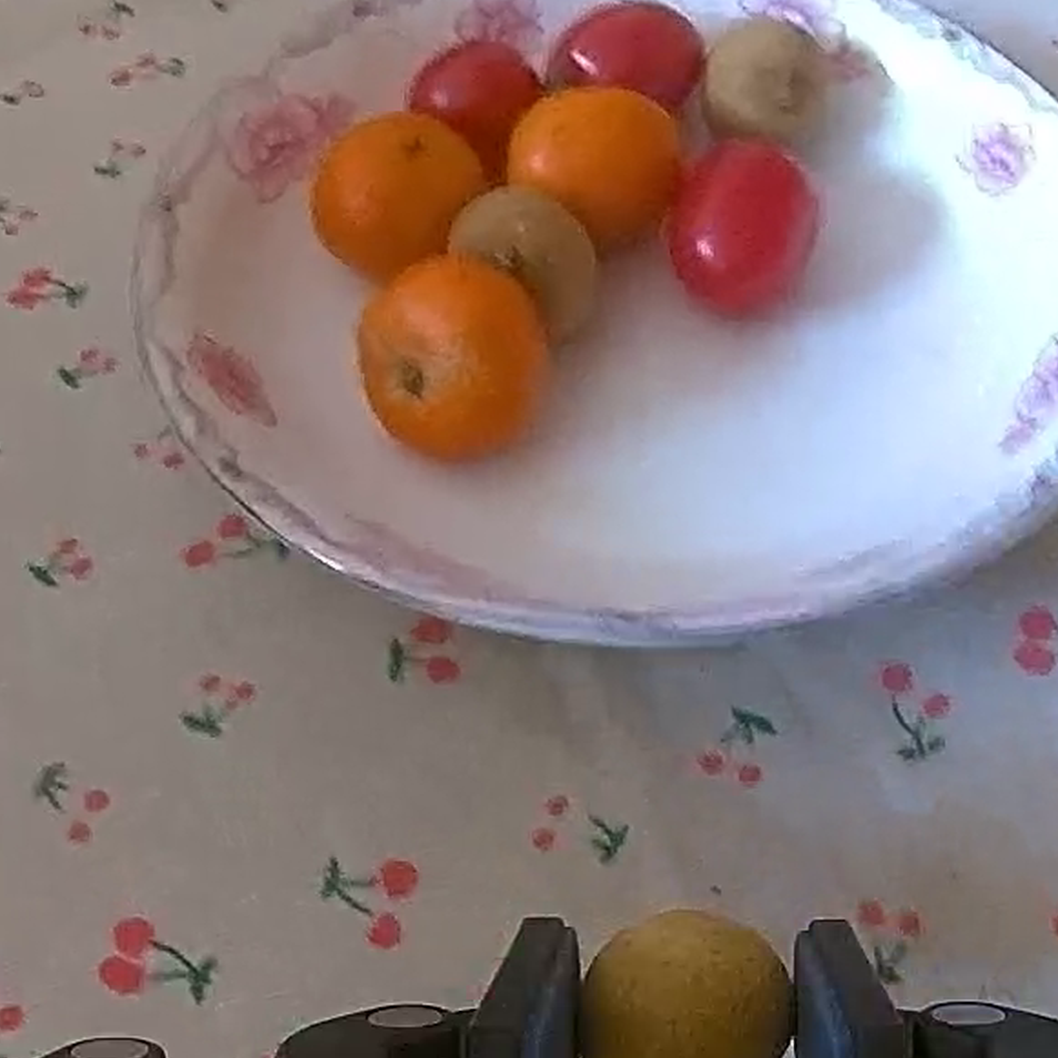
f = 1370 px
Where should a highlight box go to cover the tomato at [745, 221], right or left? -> Right.
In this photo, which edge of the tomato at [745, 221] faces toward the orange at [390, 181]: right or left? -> Left.
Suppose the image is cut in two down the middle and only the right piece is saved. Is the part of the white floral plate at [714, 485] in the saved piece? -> Yes.
